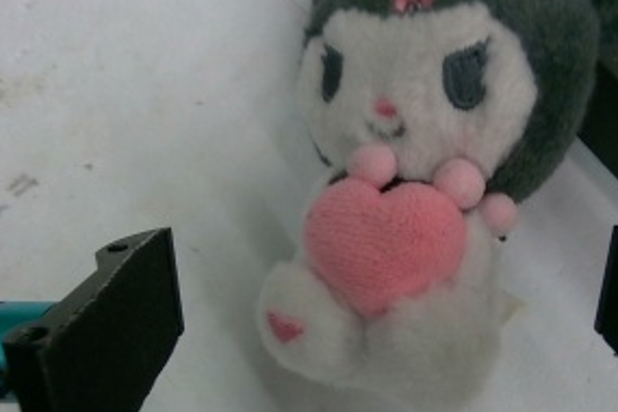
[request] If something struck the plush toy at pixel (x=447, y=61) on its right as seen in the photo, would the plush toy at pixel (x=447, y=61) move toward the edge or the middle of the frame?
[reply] the middle
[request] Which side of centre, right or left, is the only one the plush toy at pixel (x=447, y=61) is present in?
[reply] right
